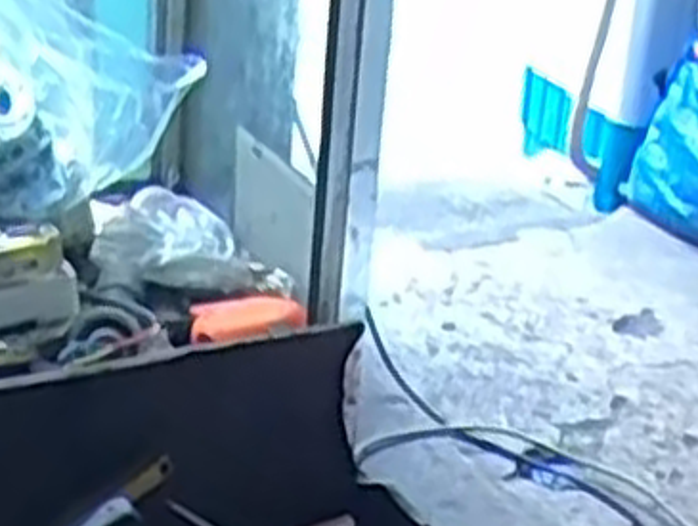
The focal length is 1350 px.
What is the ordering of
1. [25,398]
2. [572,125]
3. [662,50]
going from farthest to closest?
[572,125]
[662,50]
[25,398]

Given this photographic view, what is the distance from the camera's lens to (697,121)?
1.77 m

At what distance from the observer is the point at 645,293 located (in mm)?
1704

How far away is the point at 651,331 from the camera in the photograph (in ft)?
5.40

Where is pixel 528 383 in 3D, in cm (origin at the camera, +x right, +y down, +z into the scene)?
(19.9, 13.3, 148.7)

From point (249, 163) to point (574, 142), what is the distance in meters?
0.99

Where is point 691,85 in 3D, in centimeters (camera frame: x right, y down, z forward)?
(44.6, -23.1, 176.7)

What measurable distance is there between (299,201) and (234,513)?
0.31 metres

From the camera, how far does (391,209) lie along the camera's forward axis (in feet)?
6.39

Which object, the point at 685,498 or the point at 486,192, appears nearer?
the point at 685,498

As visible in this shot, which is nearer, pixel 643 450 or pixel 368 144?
pixel 368 144

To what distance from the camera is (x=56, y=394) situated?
0.94 m

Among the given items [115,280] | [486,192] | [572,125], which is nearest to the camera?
[115,280]

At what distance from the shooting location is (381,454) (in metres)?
1.32

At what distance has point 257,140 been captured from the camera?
123.3cm

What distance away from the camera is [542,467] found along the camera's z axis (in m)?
1.33

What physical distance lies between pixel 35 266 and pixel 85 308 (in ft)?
0.20

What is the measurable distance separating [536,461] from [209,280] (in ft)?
1.34

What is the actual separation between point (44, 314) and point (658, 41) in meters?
1.09

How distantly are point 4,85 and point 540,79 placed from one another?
1200 mm

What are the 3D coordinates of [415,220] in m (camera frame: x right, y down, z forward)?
(0.097, -0.060, 1.959)

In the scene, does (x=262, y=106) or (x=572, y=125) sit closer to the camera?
(x=262, y=106)

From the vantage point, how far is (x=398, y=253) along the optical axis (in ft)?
5.69
